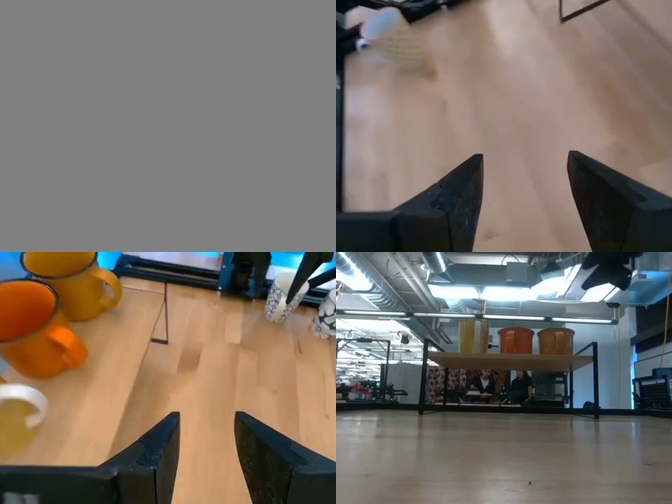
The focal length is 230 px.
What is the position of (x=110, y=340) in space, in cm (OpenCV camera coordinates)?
(-9.7, -6.4, 39.6)

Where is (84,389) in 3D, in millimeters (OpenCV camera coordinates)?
(-122, 17, 346)

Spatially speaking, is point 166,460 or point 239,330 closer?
point 166,460

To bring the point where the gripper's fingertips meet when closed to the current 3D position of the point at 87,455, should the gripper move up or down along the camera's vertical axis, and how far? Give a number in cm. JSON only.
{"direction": "down", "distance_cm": 7.9}

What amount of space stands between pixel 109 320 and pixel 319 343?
530 millimetres

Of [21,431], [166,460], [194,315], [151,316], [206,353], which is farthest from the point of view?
[194,315]

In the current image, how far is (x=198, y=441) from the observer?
0.446 m

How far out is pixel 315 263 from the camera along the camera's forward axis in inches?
11.25

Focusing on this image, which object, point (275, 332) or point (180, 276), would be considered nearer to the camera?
point (275, 332)

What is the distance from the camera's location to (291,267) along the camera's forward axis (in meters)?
0.722

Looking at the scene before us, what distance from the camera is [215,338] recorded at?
584mm

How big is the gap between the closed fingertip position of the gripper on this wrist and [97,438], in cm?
23.6

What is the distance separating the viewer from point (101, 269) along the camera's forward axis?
0.369 metres

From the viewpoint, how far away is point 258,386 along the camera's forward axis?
1.671 feet

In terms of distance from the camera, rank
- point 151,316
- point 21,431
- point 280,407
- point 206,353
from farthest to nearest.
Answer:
point 206,353 → point 280,407 → point 151,316 → point 21,431

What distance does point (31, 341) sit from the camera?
0.284 meters

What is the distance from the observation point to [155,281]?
70.9 centimetres

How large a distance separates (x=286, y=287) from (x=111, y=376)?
466mm

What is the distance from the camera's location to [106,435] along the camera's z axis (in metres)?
0.309

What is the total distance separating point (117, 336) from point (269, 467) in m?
0.366

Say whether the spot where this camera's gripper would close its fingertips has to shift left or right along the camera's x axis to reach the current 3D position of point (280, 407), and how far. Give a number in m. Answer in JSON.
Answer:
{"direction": "right", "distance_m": 0.231}

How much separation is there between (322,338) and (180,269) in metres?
0.467

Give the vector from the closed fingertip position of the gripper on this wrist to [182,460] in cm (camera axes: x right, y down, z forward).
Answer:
(1.0, 13.7, 32.1)

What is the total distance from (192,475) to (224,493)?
6.5 cm

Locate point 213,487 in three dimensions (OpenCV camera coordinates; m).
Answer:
(0.083, 0.198, 0.402)

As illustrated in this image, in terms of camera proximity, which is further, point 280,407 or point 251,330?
point 251,330

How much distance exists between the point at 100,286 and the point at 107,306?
3.4 centimetres
